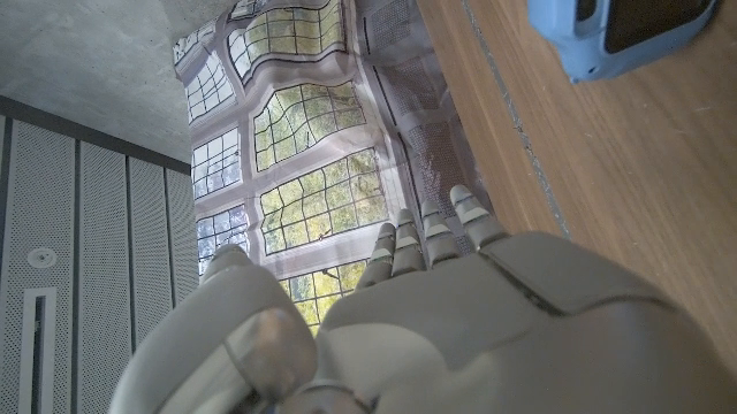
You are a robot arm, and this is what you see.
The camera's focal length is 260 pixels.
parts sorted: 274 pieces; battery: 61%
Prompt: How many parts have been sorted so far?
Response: 274 pieces

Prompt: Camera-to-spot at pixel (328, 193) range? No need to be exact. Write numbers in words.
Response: Six hundred four millimetres

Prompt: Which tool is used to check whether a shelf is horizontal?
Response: A spirit level

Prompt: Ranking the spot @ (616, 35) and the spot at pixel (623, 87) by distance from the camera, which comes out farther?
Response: The spot at pixel (623, 87)

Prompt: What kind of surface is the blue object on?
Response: A brown wood-grain surface

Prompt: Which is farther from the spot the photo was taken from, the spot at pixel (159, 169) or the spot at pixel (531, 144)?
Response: The spot at pixel (159, 169)

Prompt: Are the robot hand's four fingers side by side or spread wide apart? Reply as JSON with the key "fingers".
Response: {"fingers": "side by side"}

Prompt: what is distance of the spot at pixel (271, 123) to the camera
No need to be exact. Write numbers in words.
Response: Seven hundred fifteen millimetres

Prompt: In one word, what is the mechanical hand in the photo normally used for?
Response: Grasping

